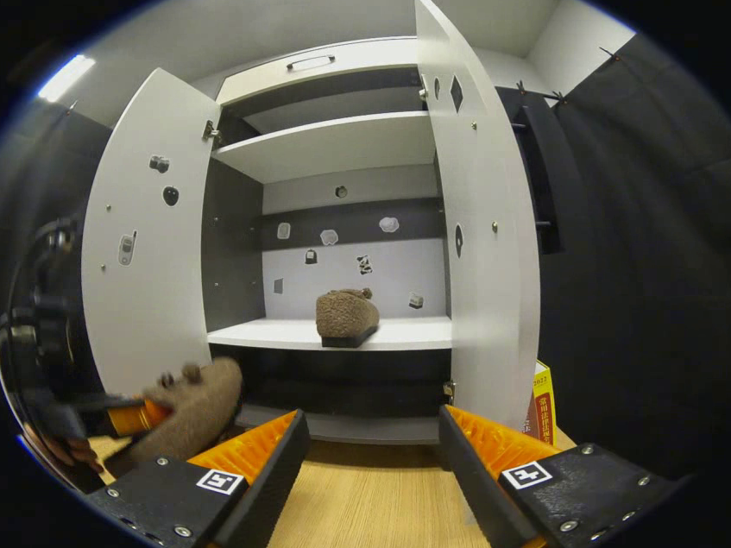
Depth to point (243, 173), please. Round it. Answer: 64cm
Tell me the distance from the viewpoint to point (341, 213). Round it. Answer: 73cm
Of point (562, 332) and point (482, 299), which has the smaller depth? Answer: point (482, 299)
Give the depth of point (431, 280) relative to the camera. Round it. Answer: 69cm
